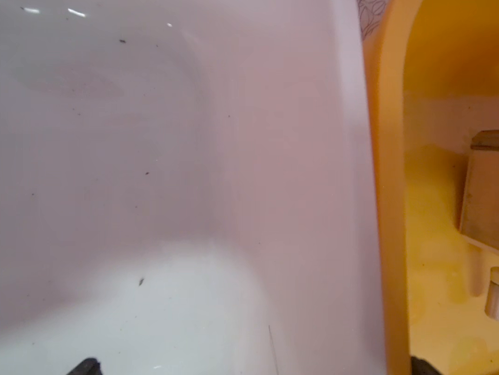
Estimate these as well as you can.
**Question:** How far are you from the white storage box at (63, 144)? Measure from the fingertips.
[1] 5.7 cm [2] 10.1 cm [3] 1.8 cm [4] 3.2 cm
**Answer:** 2

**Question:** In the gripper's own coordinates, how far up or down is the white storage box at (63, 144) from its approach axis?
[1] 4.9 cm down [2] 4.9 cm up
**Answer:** 2

